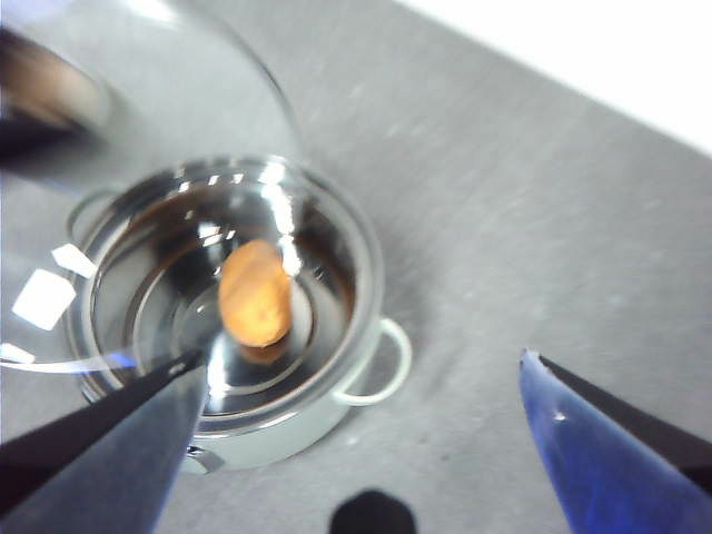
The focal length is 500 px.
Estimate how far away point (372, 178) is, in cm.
61.3
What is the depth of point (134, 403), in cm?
9.6
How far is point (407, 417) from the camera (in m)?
0.477
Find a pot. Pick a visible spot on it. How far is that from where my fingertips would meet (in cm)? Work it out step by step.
Where the fingertips would meet: pixel (364, 362), depth ≈ 13.4 cm
Pot: pixel (159, 245), depth ≈ 45.4 cm
Ahead = object depth - fingertip depth = 45.4 - 13.4 = 32.0 cm
Right of the fingertips ≈ -18.5 cm
Down from the fingertips ≈ -4.4 cm
Total distance = √(ahead² + right² + down²) = √(32.0² + (-18.5)² + (-4.4)²) = 37.2 cm
